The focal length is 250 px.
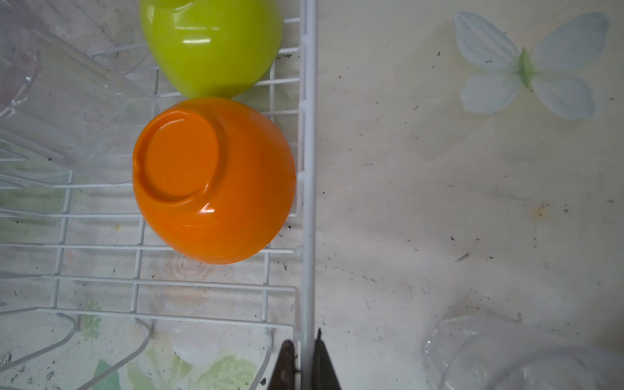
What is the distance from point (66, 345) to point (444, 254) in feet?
1.13

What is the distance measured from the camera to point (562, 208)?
0.18 metres

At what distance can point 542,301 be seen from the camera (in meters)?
0.17

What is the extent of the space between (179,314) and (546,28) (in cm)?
36.6

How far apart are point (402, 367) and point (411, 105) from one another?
18.9cm

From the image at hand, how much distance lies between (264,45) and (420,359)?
24.1 cm

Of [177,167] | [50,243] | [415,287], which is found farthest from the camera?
[50,243]

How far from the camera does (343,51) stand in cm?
22.9

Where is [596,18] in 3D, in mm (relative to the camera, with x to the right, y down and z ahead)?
(211, -122, 202)

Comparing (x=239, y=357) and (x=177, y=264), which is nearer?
(x=239, y=357)

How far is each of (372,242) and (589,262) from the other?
0.466ft

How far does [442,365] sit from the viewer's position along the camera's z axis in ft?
0.55

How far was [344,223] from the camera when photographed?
198 millimetres

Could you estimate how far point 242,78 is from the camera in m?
0.19

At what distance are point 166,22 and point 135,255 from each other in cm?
18.2

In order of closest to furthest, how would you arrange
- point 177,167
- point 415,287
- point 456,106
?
1. point 177,167
2. point 415,287
3. point 456,106

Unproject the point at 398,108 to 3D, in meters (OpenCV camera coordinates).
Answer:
(0.071, -0.066, 0.211)

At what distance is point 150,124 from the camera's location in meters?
0.14

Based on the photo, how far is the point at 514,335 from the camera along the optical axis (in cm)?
16.6

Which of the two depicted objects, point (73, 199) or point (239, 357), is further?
point (73, 199)

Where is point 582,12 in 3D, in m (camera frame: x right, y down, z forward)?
(0.203, -0.128, 0.205)

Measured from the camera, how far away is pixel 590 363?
6.11 inches
